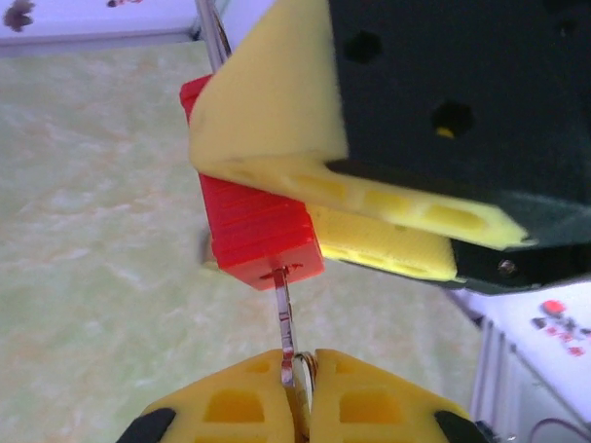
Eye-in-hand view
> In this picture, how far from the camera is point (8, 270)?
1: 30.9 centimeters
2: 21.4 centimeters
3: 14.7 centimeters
1
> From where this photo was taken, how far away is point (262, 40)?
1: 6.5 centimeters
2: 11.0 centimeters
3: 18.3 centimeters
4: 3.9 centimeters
1
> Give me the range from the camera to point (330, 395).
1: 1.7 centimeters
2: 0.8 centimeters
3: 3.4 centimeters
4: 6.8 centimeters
4
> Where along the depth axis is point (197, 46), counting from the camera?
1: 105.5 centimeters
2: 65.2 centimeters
2
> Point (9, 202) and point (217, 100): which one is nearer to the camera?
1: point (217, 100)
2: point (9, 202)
1
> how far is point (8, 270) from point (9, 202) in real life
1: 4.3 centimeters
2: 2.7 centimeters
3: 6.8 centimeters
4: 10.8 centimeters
3
